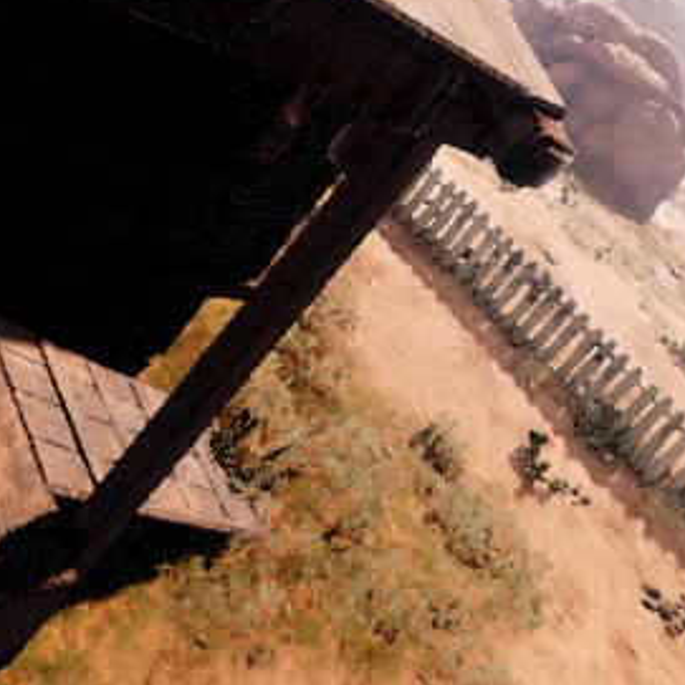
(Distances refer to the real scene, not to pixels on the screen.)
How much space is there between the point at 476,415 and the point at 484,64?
286 inches

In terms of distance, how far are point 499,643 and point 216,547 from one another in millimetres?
2432

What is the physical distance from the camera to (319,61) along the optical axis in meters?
1.96

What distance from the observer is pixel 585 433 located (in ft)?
33.4

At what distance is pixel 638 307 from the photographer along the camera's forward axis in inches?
630

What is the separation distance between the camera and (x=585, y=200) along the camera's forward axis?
23.0m

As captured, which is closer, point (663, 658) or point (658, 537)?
point (663, 658)

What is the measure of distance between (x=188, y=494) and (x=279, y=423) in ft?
5.08

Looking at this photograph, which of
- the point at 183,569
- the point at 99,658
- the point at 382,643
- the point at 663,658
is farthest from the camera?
the point at 663,658

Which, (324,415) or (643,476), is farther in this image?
(643,476)

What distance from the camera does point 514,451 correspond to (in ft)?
29.2

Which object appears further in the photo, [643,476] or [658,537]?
[643,476]

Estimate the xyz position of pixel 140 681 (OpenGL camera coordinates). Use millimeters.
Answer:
(-964, -1656, -4677)

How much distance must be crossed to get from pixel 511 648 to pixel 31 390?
4.18m

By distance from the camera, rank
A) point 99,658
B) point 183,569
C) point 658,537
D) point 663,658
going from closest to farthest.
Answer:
point 99,658 → point 183,569 → point 663,658 → point 658,537

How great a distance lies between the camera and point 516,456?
348 inches

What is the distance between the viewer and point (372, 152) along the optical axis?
2875 millimetres

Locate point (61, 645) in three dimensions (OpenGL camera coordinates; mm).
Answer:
(-1322, -1433, -4584)

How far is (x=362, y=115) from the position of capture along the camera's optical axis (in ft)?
9.54

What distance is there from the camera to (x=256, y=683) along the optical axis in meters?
5.07

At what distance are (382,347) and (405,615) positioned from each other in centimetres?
327

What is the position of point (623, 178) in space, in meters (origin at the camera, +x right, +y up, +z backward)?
(9.57, 5.57, -25.93)

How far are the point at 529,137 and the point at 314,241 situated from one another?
1052 millimetres
